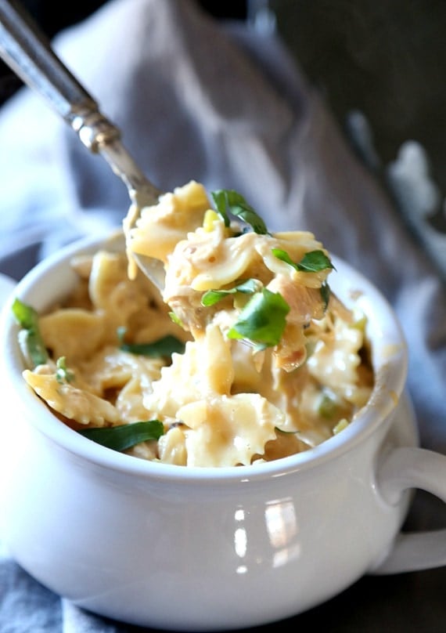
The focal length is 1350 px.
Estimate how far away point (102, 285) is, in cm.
47.2
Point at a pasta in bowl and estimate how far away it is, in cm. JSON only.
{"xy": [202, 341], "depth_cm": 41.5}
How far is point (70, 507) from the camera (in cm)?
39.5
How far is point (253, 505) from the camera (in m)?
0.384
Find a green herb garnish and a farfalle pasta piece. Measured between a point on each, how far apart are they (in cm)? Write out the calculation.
Green herb garnish: pixel (125, 434), depth ≈ 41.0 cm
Farfalle pasta piece: pixel (228, 429), depth ≈ 39.9 cm
Difference across the image ≈ 3.1 cm
Depth difference = 41.0 − 39.9 = 1.1 cm
Distance = √(difference across the image² + depth difference²) = √(3.1² + 1.1²) = 3.3 cm
